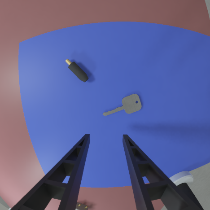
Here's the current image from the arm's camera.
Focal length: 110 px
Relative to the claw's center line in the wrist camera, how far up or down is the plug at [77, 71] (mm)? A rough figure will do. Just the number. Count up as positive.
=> +75
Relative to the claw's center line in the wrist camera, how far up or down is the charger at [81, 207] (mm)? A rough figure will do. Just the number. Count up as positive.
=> -254
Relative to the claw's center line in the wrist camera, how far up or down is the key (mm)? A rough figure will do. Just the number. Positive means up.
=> +26
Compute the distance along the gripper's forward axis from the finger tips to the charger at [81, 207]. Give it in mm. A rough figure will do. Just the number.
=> 41
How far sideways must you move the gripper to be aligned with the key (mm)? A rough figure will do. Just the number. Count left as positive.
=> -31
